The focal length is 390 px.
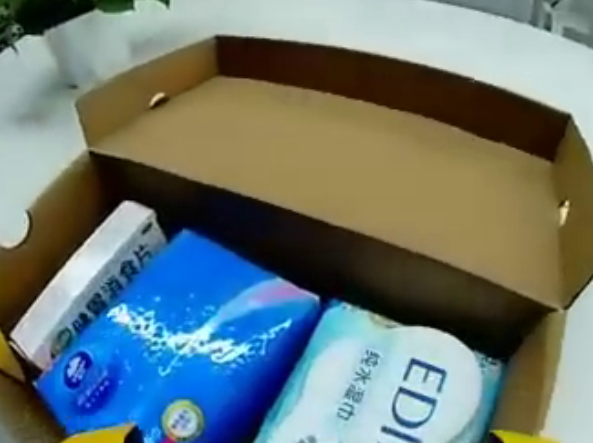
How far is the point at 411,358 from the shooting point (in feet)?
0.499

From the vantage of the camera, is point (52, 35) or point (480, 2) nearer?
point (52, 35)

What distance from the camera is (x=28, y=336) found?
168 millimetres

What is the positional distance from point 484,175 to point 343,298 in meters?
0.109

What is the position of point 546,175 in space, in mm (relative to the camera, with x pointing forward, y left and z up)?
(211, -161, 34)

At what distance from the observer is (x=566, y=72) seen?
484mm

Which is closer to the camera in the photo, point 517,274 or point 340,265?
point 517,274

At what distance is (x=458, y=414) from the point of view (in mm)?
131

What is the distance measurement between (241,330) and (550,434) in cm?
19.1

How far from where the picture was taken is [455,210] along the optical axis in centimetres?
17.6

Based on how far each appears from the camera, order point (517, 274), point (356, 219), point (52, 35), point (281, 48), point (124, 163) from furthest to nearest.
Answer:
point (52, 35) > point (281, 48) > point (124, 163) > point (356, 219) > point (517, 274)

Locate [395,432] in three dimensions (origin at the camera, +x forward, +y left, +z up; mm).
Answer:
(130, -39, -81)

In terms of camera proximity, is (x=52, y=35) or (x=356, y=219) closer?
(x=356, y=219)

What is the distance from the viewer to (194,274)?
7.79 inches

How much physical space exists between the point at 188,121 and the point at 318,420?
0.209 m

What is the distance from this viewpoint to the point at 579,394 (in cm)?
17.7

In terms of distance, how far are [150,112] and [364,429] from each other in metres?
0.260

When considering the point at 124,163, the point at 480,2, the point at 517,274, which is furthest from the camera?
the point at 480,2

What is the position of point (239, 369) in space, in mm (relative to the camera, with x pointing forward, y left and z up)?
(160, 25, -65)

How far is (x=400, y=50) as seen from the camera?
20.33 inches

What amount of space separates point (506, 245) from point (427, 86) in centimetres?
14.6

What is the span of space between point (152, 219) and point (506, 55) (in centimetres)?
57.5

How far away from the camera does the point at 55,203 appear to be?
220 mm
